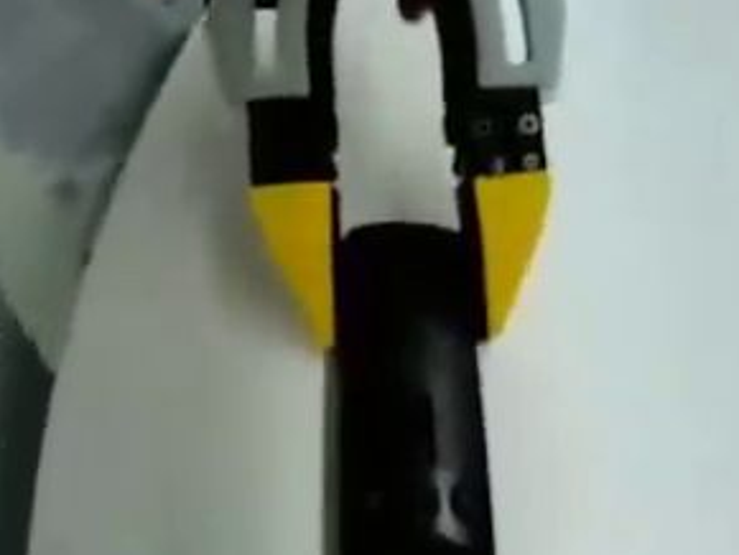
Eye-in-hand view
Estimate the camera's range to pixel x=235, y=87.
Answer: 13.5cm
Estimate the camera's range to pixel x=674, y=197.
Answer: 20.5cm
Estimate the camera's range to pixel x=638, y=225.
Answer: 19.5cm
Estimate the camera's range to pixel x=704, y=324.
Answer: 17.1cm
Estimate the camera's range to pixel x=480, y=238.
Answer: 14.4cm
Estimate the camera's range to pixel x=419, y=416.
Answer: 13.6cm
